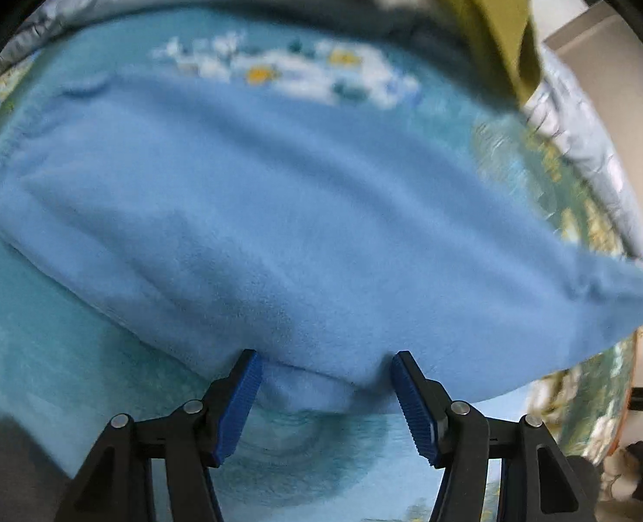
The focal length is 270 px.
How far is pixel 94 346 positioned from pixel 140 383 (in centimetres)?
3.5

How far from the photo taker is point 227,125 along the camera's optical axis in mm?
140

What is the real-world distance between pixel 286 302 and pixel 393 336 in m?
0.058

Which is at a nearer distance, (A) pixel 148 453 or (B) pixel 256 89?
(A) pixel 148 453

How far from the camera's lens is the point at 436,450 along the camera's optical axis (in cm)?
5.8

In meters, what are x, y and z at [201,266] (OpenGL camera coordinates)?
(-0.056, -0.002, -0.116)

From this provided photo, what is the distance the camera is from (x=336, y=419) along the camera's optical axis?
0.129 meters

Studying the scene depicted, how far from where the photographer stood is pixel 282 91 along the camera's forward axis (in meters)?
0.158

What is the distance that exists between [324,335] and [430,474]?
143mm

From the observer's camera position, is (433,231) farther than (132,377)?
Yes

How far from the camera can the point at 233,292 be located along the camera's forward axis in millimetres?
117

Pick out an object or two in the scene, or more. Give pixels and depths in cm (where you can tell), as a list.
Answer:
- blue fleece pants [284,223]: 13.4 cm
- teal floral blanket [58,327]

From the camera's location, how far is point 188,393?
0.366 ft

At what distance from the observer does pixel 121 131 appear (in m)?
0.125

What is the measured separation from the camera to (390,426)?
0.137 meters

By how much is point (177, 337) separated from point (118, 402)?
57 mm

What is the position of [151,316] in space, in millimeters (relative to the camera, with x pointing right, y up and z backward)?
(-85, -26, -112)

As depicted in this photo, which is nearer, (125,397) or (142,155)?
(125,397)
